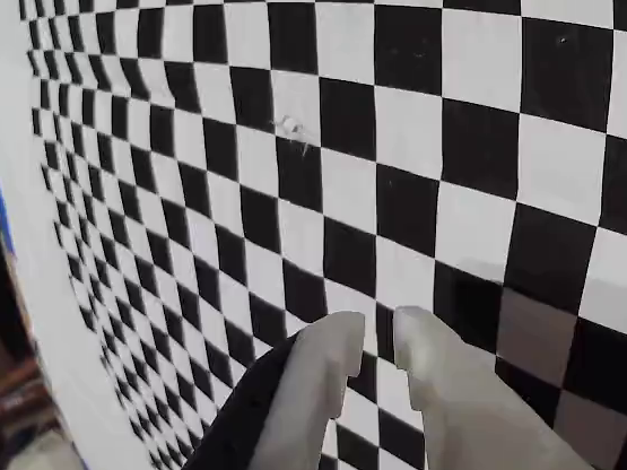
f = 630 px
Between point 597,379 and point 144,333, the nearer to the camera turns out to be point 597,379.
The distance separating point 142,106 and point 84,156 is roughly 3.5 in.
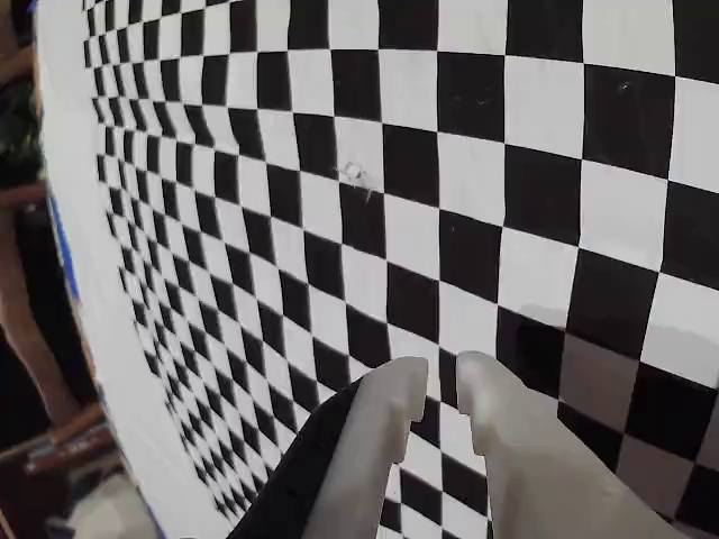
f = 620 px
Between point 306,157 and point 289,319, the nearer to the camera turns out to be point 306,157.
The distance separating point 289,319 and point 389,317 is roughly 2.3 in.
